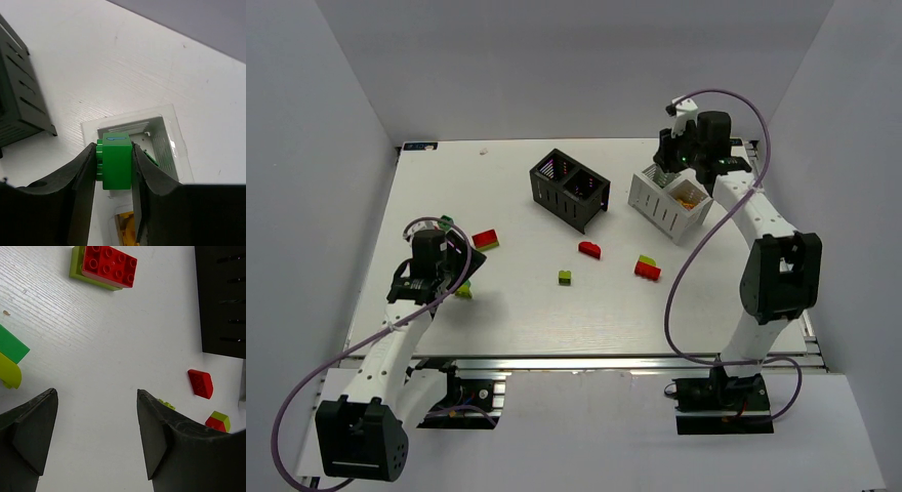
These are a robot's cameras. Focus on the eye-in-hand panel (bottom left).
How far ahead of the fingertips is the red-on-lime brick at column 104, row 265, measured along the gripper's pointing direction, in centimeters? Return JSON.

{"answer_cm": 13.0}

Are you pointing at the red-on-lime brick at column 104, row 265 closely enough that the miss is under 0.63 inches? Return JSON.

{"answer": false}

